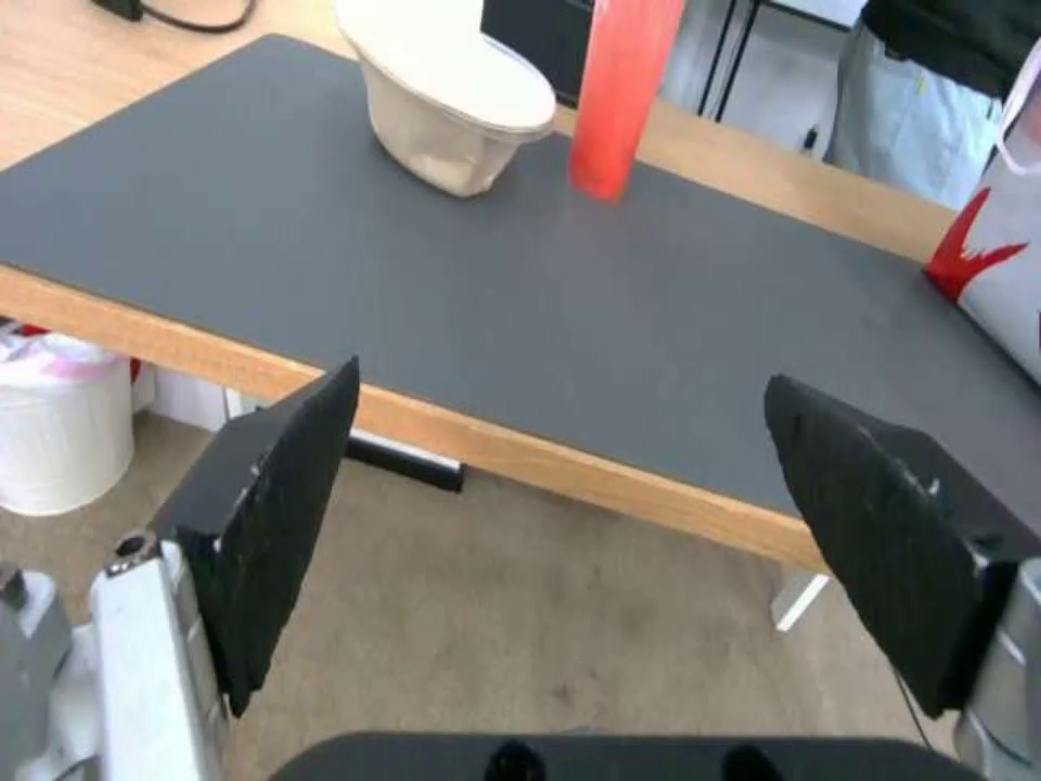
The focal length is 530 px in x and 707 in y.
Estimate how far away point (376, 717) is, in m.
0.911
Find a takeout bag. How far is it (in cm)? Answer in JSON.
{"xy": [985, 267], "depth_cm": 49.7}
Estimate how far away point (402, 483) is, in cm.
121.8
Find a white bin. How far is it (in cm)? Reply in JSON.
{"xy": [66, 437], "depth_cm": 89.0}
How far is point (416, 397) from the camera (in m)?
0.270
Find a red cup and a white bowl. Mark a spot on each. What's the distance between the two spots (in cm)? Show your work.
Red cup: at (608, 142), depth ≈ 45.7 cm
White bowl: at (428, 128), depth ≈ 36.8 cm
Gap across the image ≈ 14.3 cm
Depth gap = 45.7 - 36.8 = 8.9 cm
Distance = √(gap across the image² + depth gap²) = √(14.3² + 8.9²) = 16.8 cm
